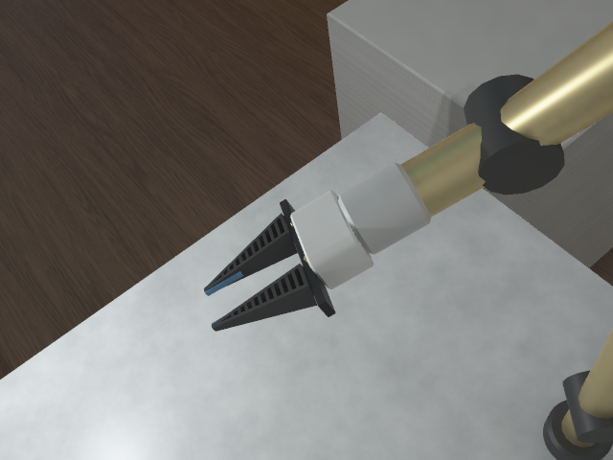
Camera distance of pixel [444, 174]? Tell me briefly.
Answer:
Depth: 40.6 cm.
Estimate the distance between the camera and pixel [572, 103]. Tell me briefly.
Answer:
34.6 cm from the camera.
closer to camera: pixel [570, 454] or pixel [498, 59]? Answer in a sentence.
Answer:
Pixel [570, 454] sits closer.
Range to pixel [385, 226]? Answer in a sentence.
Answer:
It's 41.1 cm away.
Which one is farther, camera-wise: pixel [12, 332] or pixel [224, 411]? Answer in a sentence.
Answer:
The more distant is pixel [12, 332].
what's the real distance pixel [385, 226] to pixel [570, 454]
Tell me briefly.
Answer:
Around 43.5 cm.
